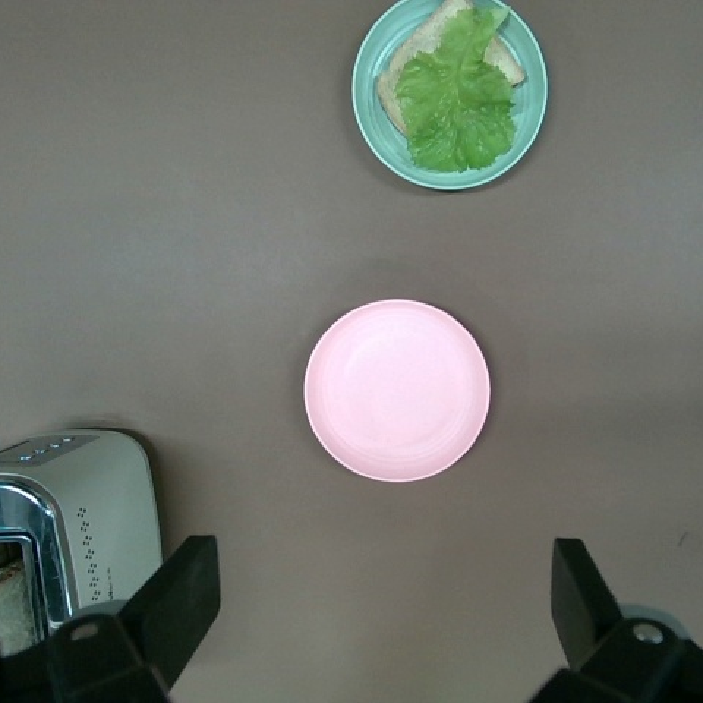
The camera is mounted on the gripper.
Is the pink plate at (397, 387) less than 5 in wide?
no
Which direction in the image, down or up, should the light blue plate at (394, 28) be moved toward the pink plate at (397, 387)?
down
